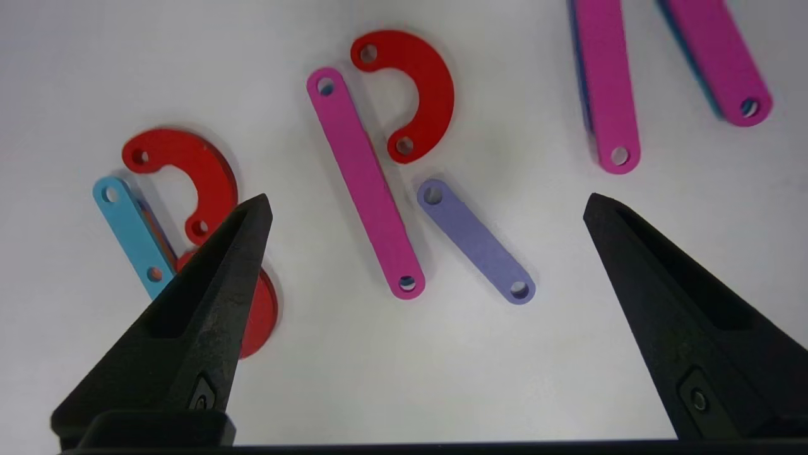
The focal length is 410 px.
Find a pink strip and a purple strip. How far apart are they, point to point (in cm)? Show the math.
Pink strip: at (366, 184), depth ≈ 21.6 cm
Purple strip: at (476, 242), depth ≈ 22.3 cm
Gap in the image plane ≈ 6.7 cm
Depth gap = 22.3 - 21.6 = 0.7 cm
Total distance = √(gap in the image plane² + depth gap²) = √(6.7² + 0.7²) = 6.7 cm
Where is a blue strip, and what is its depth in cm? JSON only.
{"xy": [131, 236], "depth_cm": 22.9}
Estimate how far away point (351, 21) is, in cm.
21.1
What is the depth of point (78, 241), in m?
0.246
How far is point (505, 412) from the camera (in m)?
0.246
